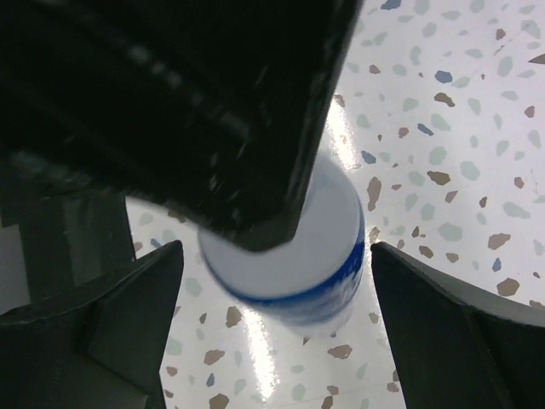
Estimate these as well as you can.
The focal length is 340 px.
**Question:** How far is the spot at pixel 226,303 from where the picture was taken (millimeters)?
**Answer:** Approximately 310 mm.

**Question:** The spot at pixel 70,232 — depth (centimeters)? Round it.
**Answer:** Approximately 33 cm.

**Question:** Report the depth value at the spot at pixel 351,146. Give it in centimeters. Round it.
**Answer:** Approximately 31 cm.

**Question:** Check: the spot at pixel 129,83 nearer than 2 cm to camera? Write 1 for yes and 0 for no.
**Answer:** 0

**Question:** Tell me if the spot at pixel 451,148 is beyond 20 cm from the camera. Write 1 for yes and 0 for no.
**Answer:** 1

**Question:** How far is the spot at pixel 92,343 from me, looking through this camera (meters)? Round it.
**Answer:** Approximately 0.08 m.

